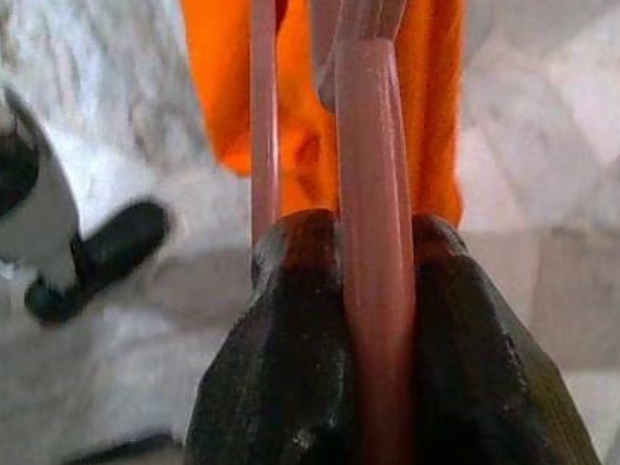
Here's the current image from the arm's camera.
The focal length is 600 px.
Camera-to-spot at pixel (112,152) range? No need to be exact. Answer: Around 791 mm.
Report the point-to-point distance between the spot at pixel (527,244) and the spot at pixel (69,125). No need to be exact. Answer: roughly 607 mm
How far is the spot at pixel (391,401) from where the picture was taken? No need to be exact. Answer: Estimated at 63 mm.
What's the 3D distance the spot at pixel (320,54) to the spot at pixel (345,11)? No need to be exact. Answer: Approximately 10 mm.
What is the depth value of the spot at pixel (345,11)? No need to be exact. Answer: It's 71 mm away.
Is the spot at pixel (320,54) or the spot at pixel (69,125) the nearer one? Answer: The spot at pixel (320,54) is nearer the lens.
